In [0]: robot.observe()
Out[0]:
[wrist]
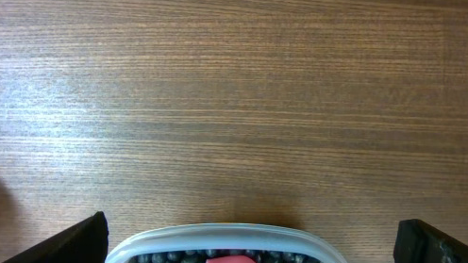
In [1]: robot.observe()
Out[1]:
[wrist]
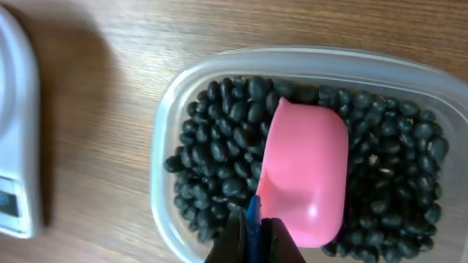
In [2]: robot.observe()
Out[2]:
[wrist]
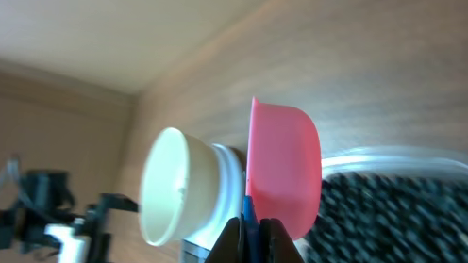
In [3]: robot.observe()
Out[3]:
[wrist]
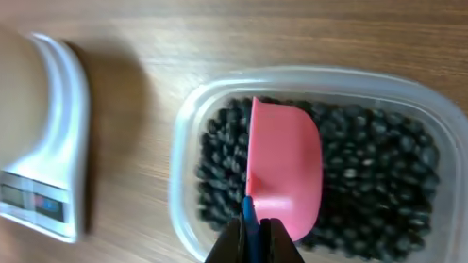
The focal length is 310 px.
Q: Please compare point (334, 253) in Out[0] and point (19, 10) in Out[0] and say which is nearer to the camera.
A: point (334, 253) in Out[0]
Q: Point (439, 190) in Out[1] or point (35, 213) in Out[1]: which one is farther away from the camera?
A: point (35, 213) in Out[1]
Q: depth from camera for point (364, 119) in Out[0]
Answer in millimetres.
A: 238
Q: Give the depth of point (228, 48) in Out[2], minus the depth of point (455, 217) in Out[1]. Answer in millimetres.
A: 419
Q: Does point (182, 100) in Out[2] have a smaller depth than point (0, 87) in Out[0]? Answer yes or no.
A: no
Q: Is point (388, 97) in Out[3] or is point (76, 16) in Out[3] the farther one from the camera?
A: point (76, 16) in Out[3]
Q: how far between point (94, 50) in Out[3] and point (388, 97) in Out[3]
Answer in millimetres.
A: 308
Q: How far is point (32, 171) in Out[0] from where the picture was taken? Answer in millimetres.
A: 268
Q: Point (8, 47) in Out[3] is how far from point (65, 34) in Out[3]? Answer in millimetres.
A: 98
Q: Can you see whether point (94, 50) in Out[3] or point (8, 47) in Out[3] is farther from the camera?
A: point (94, 50) in Out[3]
